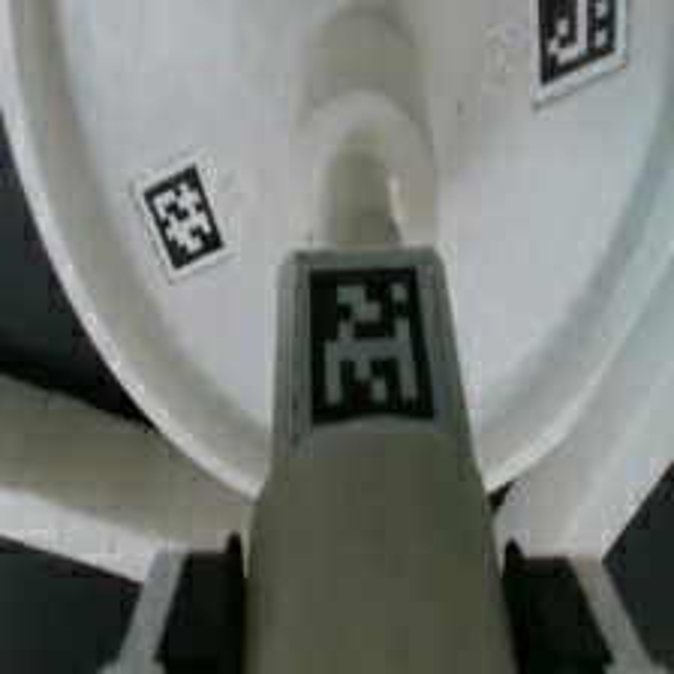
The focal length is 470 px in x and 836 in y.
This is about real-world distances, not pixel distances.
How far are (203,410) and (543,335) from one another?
0.131m

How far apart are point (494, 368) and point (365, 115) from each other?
107mm

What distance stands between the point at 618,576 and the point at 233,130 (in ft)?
0.734

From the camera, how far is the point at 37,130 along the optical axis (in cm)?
14.7

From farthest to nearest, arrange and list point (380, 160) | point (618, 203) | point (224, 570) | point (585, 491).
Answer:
point (585, 491) → point (618, 203) → point (380, 160) → point (224, 570)

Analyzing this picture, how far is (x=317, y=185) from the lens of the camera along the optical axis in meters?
0.106

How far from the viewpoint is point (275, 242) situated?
0.164m

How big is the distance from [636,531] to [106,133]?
0.244 m

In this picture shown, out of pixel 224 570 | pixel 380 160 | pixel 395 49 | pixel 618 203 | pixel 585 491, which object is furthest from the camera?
pixel 585 491

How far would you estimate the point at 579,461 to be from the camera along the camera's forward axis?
6.99 inches

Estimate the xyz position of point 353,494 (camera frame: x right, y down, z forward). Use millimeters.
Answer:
(2, 13, 70)

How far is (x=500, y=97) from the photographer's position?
140 mm

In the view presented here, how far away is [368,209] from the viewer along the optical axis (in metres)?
0.097

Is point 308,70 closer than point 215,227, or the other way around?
point 308,70

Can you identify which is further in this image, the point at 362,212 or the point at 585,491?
the point at 585,491

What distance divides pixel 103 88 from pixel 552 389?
0.164m

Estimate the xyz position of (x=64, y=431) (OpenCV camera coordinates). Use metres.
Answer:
(-0.113, 0.023, 0.195)

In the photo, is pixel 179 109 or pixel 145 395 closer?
pixel 179 109

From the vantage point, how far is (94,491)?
19.0 cm

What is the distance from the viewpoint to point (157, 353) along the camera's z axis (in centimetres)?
17.9

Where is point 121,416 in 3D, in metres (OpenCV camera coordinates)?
(-0.095, 0.021, 0.206)

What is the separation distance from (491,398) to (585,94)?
0.254 ft

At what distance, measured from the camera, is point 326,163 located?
0.343 ft
